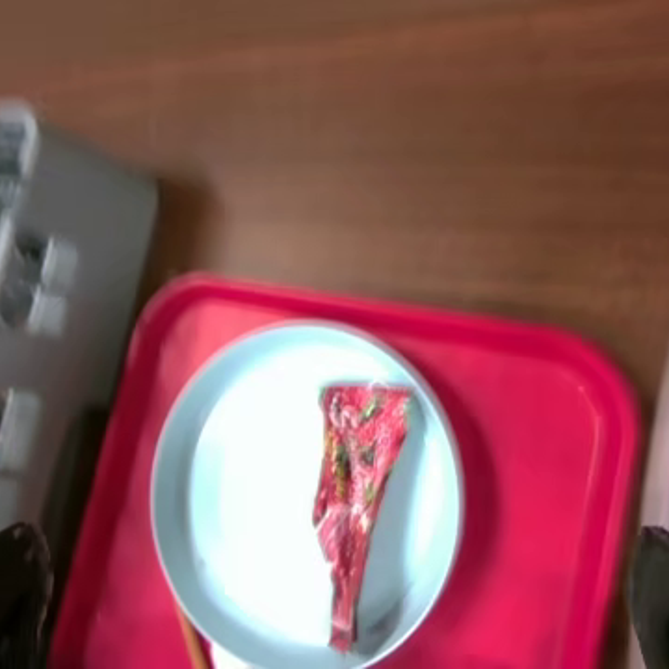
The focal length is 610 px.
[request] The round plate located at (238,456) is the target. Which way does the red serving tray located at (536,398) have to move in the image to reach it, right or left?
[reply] left
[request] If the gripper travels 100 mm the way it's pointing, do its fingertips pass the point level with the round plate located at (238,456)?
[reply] no
